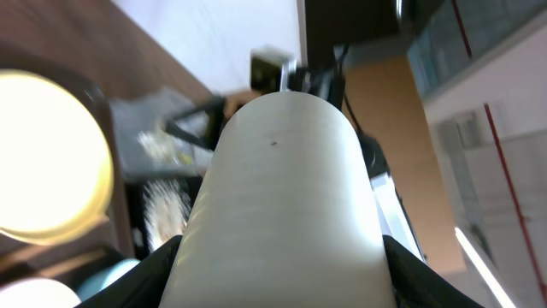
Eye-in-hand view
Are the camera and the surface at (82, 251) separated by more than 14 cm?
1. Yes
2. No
1. Yes
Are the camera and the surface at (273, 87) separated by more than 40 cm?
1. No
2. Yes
1. No
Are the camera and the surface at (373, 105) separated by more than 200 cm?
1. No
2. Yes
1. No
